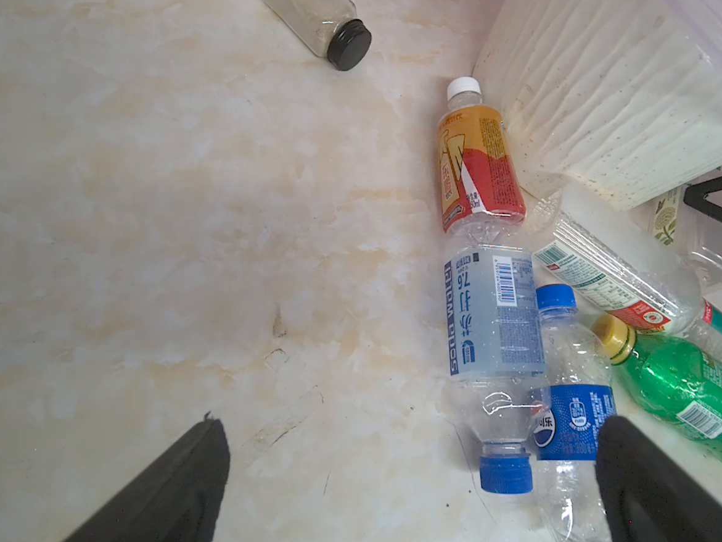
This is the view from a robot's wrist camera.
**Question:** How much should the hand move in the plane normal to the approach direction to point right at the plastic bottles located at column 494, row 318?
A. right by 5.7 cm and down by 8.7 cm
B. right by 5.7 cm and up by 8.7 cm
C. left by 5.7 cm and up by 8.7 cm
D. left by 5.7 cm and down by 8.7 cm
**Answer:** A

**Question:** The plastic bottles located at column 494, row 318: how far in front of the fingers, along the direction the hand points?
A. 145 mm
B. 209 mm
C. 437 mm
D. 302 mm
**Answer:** A

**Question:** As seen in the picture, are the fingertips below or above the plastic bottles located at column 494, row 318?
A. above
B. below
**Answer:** B

